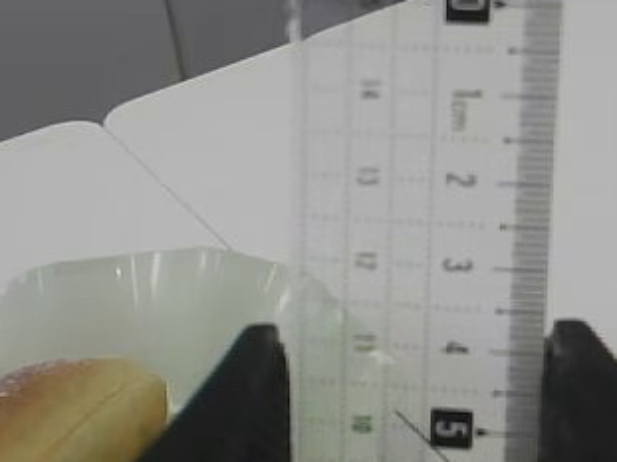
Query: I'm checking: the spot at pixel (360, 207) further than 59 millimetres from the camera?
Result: Yes.
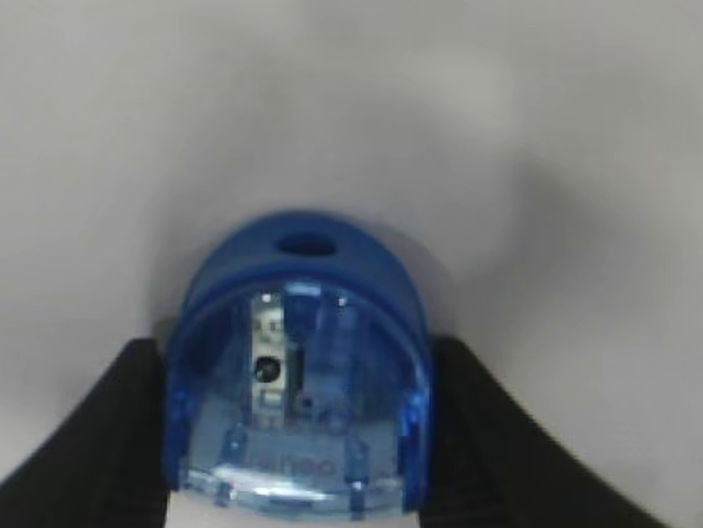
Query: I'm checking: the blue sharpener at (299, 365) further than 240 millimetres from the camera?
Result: No.
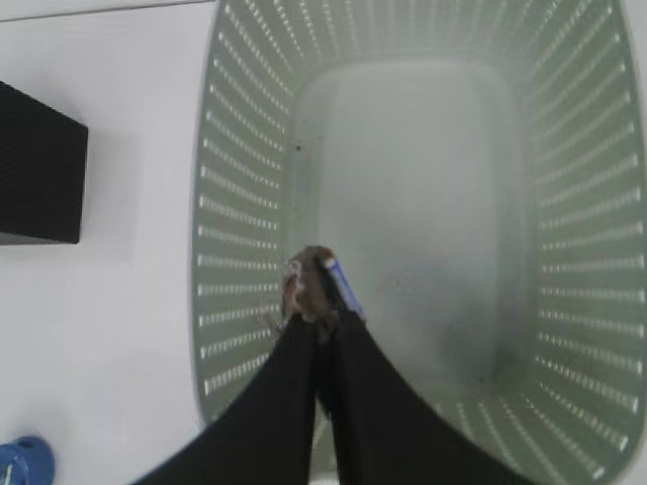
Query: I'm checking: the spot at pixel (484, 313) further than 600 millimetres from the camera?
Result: No.
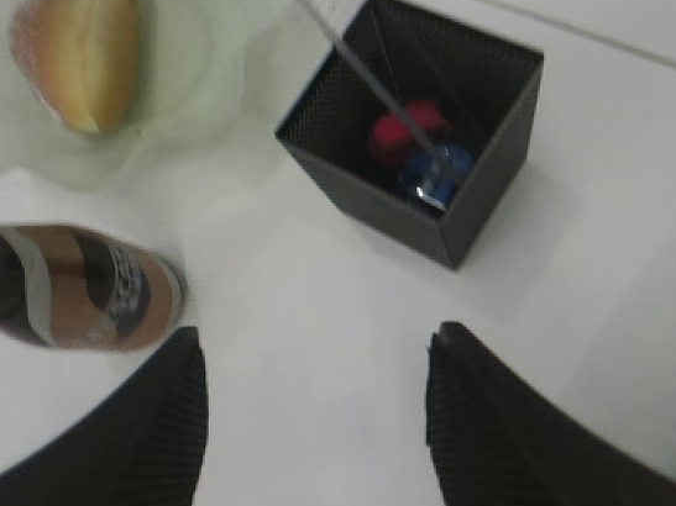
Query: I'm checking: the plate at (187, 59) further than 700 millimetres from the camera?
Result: No.
